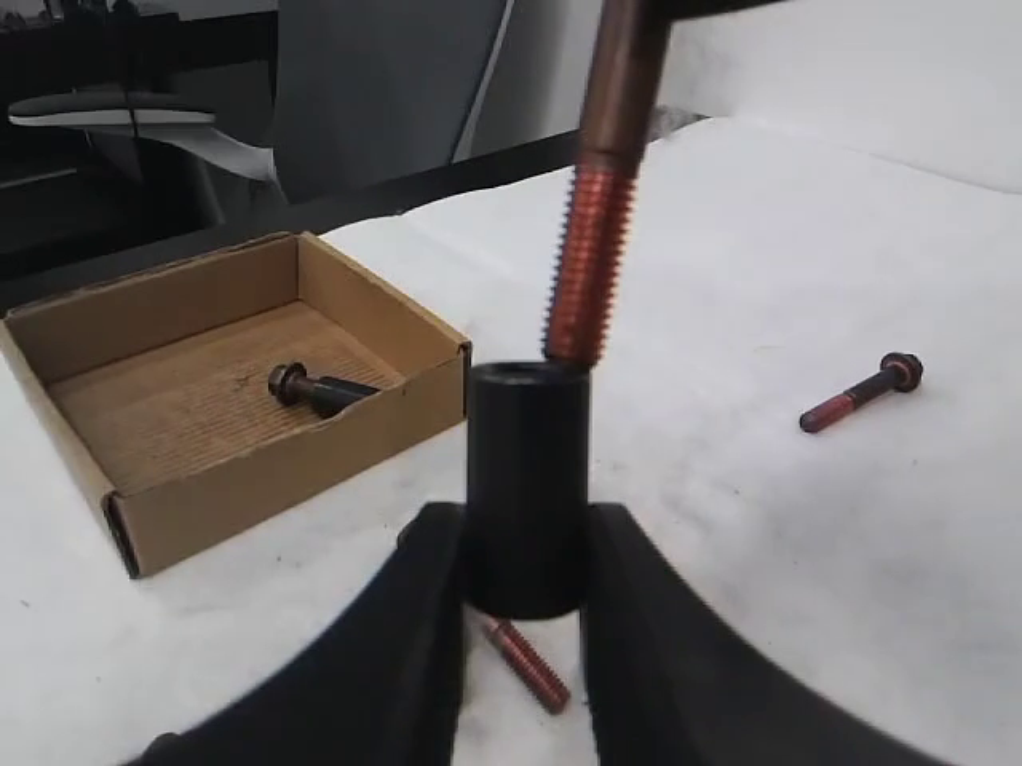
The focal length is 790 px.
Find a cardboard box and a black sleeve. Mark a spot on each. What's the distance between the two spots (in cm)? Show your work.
Cardboard box: at (272, 471), depth ≈ 29.4 cm
Black sleeve: at (529, 449), depth ≈ 10.7 cm
Offset across the image ≈ 9.7 cm
Depth offset = 29.4 - 10.7 = 18.7 cm
Distance = √(offset across the image² + depth offset²) = √(9.7² + 18.7²) = 21.1 cm
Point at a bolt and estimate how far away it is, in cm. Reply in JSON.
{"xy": [590, 272], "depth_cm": 11.8}
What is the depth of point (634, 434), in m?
0.351
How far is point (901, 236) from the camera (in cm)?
53.2
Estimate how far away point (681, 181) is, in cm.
61.8
